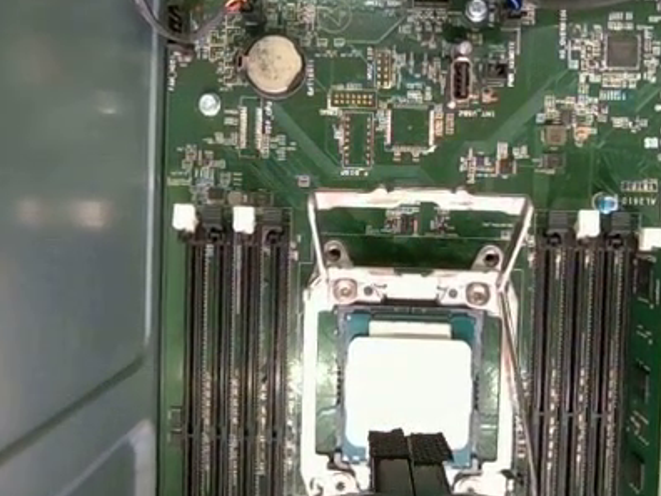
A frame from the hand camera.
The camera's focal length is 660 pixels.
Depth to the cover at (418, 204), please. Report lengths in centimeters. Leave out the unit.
23.3
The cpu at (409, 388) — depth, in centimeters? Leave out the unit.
23.1
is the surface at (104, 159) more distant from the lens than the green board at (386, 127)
no
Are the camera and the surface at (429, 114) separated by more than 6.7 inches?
yes
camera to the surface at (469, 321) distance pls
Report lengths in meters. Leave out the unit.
0.230
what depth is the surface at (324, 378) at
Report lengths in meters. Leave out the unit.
0.241
